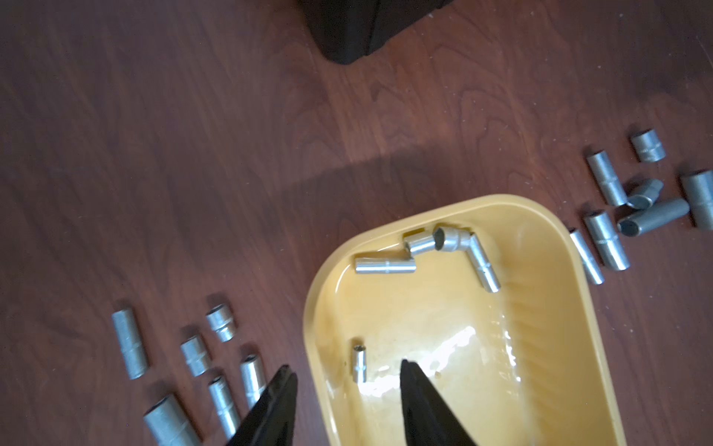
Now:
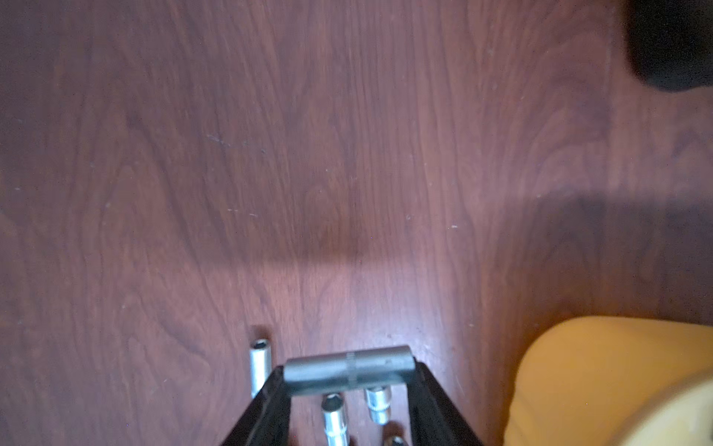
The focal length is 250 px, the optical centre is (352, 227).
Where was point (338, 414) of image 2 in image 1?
[192, 343]
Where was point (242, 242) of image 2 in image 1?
[95, 238]
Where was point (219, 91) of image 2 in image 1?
[55, 137]
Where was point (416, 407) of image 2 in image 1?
on the gripper
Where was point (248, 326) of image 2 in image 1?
[114, 301]
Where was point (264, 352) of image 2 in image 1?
[124, 314]
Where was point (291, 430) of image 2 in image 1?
[168, 378]
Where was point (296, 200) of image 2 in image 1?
[128, 196]
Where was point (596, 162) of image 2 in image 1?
[326, 116]
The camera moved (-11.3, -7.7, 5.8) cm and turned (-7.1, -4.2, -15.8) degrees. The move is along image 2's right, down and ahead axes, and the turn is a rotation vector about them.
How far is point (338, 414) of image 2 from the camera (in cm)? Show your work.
Match in image 1: (192, 343)
Lens distortion: small, but non-square pixels can throw off triangulation
Depth by eye ≈ 14.4 cm
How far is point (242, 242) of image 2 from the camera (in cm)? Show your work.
Match in image 1: (95, 238)
Lens distortion: small
With the camera's turn undone = (95, 238) rotated by (7.1, 4.2, 15.8) degrees = (136, 143)
Disparity in x = 136 - 242 = -106 px
Pixels from centre = 136 - 352 = -216 px
Depth = (focal length * move right - pixels from centre * move ahead) / disparity = (250 * (-11.3) - (-216) * 5.8) / (-106) = (-2825 - (-1252.8)) / (-106) = -1572.2 / (-106) = 14.8 cm
